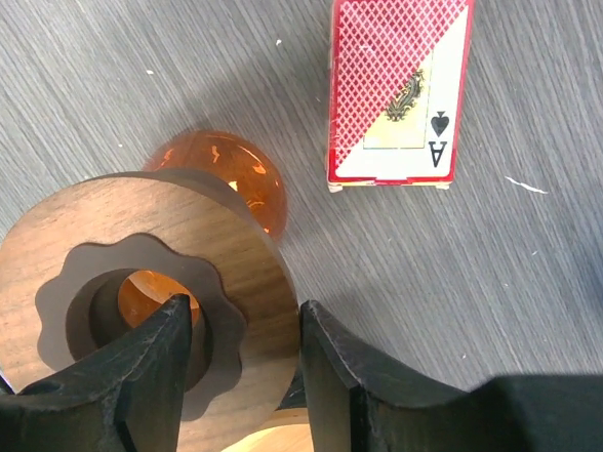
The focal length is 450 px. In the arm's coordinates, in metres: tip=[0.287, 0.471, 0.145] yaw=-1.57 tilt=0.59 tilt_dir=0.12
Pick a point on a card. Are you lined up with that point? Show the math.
Card: at (398, 38)
Where the gripper would land: (244, 305)
Gap right in the image ~ 0.065 m
Gap up in the image ~ 0.097 m
Image right, in the arm's axes = (cos(yaw), sin(yaw)) = (cos(-1.57), sin(-1.57)) = (0.001, -1.000)
Image up, in the arm's axes = (-sin(yaw), cos(yaw)) = (1.000, 0.001)
Move = gap right * image right + gap up * image up = 0.065 * (0.001, -1.000) + 0.097 * (1.000, 0.001) = (0.097, -0.065) m
New position = tip + move = (0.287, 0.471) + (0.097, -0.065) = (0.384, 0.406) m
Length of the move = sqrt(0.097**2 + (-0.065)**2) = 0.117 m
Lined up (within 0.02 m)? 0.117 >= 0.02, so no
